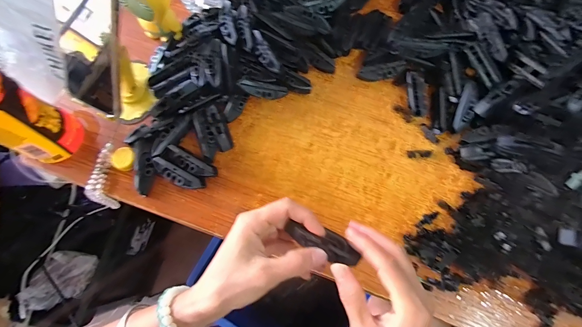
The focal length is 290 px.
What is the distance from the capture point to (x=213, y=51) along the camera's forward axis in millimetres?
384

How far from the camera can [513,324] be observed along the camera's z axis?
33.1 centimetres

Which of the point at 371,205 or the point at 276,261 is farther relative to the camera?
the point at 371,205

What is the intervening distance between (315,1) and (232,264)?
0.38 m

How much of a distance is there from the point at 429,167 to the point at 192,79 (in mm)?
341

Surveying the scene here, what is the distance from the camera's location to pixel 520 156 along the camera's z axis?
34.6 cm

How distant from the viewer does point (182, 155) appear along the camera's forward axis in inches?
14.23

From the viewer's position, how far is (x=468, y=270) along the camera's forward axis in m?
0.34

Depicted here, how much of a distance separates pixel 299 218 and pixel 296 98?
0.22 meters

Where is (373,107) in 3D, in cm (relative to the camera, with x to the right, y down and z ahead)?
(12.1, -8.2, 41.6)

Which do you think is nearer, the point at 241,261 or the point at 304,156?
the point at 241,261

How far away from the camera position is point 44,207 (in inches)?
26.53

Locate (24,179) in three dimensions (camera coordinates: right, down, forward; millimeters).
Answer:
(-624, 39, 668)

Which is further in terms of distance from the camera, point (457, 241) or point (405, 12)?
point (405, 12)

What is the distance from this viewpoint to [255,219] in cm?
23.9

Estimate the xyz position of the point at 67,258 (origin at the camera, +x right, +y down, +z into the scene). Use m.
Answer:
(-0.468, 0.200, 0.597)

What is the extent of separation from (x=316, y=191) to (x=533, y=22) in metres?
0.38

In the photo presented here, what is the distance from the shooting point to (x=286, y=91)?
398 millimetres

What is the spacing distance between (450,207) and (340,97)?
20.8 centimetres

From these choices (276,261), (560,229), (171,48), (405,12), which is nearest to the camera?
(276,261)

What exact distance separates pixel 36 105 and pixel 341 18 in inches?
16.13

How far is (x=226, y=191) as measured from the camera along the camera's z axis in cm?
37.0

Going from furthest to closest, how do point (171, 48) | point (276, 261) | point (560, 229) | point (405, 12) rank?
point (405, 12)
point (171, 48)
point (560, 229)
point (276, 261)
